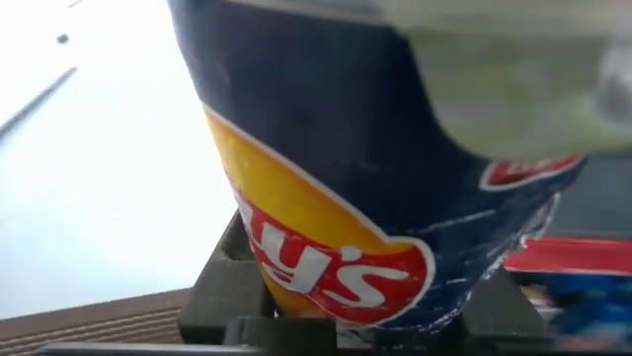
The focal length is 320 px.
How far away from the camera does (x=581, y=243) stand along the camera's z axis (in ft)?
1.127
